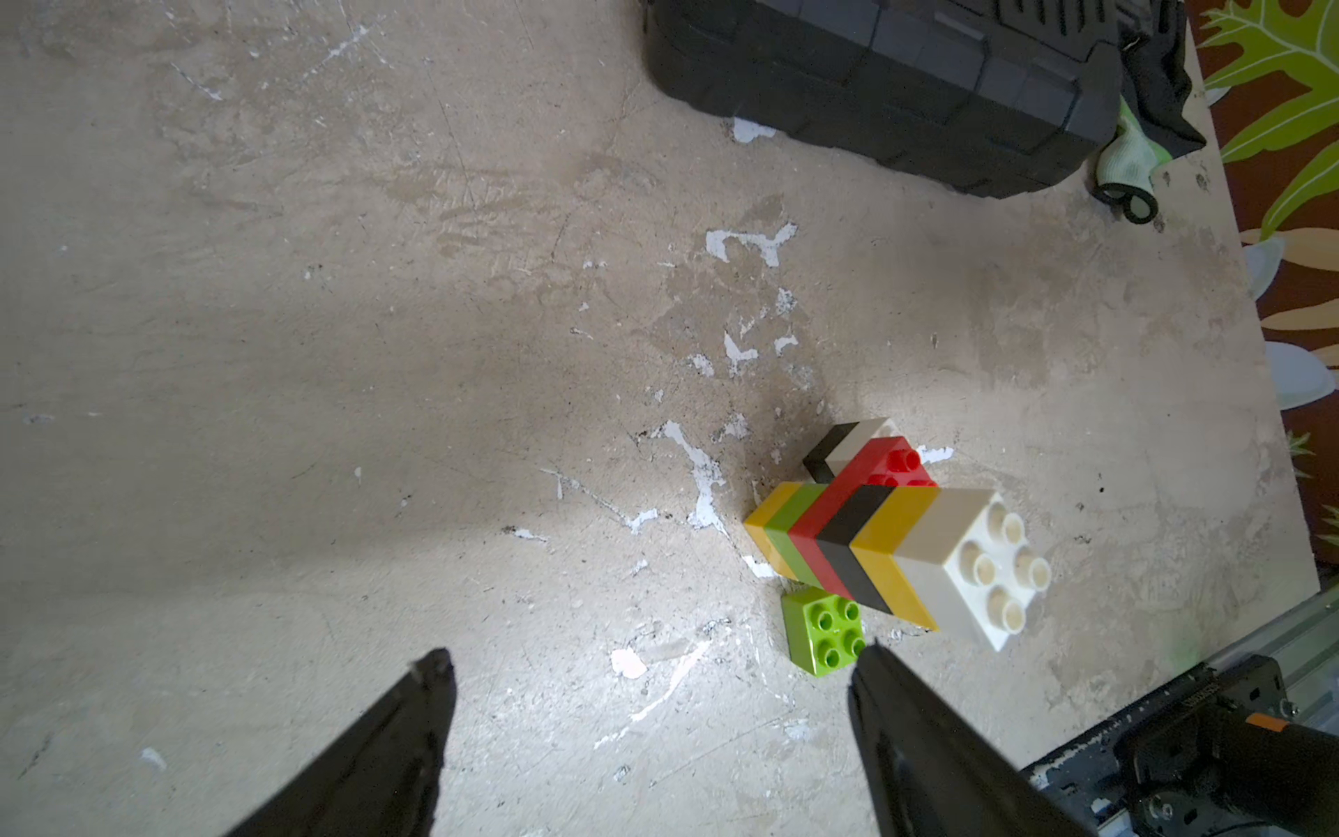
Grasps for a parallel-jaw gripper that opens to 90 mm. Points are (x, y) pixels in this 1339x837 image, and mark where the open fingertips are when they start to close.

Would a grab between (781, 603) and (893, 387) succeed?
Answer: No

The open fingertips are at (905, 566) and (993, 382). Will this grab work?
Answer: No

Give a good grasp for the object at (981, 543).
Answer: [[849, 623], [974, 486]]

